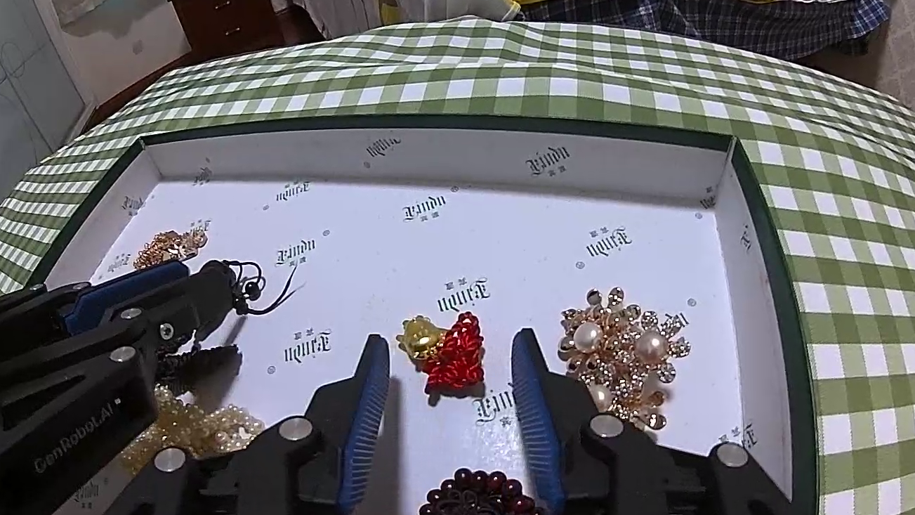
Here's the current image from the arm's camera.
Question: From the camera's point of view, which is nearer: the red charm or the white tray?
Answer: the red charm

Question: Would the red charm make it through a 1.1 inches-wide passage? (Y/N)
Answer: Y

